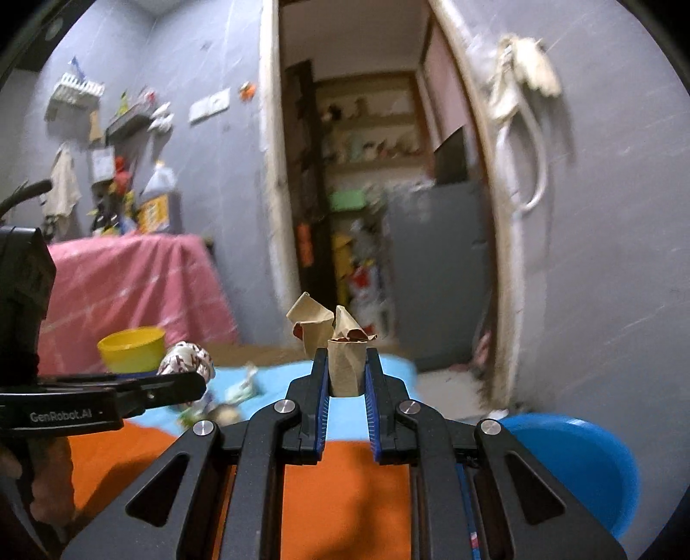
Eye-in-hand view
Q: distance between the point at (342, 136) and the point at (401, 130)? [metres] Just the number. 0.480
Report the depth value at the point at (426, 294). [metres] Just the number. 1.120
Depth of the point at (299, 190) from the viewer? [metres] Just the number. 1.544
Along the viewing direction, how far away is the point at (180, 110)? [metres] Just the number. 0.721
